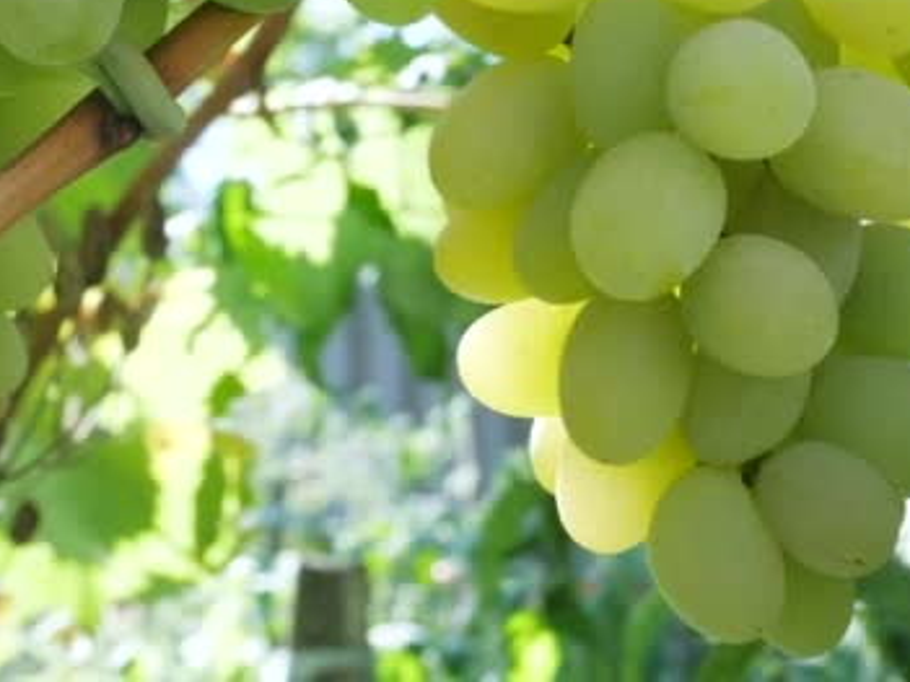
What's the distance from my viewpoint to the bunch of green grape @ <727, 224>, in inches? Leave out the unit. 21.1
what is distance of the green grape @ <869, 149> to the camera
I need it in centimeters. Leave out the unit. 51.3
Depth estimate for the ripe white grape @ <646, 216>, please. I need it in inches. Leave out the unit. 19.8
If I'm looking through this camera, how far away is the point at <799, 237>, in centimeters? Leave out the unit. 52.9
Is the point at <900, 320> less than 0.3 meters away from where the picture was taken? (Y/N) N
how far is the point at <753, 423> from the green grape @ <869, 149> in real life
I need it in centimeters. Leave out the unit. 5.2
